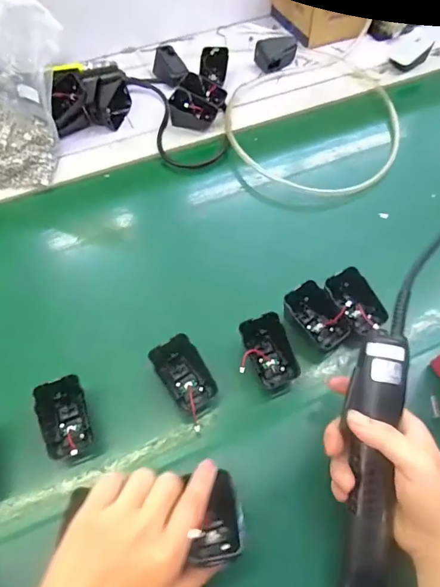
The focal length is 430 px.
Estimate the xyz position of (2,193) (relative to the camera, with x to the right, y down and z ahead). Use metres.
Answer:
(-0.294, -0.135, 0.585)

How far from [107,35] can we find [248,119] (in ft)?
1.767

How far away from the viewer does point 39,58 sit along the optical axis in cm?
49.8

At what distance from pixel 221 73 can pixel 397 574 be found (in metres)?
0.674

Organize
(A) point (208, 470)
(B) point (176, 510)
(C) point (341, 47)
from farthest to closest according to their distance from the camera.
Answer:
(C) point (341, 47) → (A) point (208, 470) → (B) point (176, 510)

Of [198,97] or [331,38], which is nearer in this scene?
[198,97]

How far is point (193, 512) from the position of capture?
311 mm

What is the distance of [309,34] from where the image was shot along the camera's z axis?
727mm

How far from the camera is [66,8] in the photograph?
2.915ft

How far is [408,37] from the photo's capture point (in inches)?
27.57

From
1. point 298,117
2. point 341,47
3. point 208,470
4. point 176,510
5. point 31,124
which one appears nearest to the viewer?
point 176,510

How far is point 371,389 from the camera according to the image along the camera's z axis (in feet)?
1.123

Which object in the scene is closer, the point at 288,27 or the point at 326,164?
the point at 326,164

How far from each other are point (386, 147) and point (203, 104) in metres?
0.270

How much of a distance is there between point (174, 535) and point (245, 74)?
0.662 metres

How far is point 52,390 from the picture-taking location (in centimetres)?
40.0

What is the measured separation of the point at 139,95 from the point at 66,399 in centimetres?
49.4

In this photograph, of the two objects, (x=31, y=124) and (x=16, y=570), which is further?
(x=31, y=124)

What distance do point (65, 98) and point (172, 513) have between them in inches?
21.69

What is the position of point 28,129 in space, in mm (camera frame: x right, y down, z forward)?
(-262, -225, 595)

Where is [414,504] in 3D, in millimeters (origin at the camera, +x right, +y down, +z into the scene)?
(137, 149, 306)

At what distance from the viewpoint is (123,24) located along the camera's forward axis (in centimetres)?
96.7

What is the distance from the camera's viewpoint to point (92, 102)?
62.2 centimetres
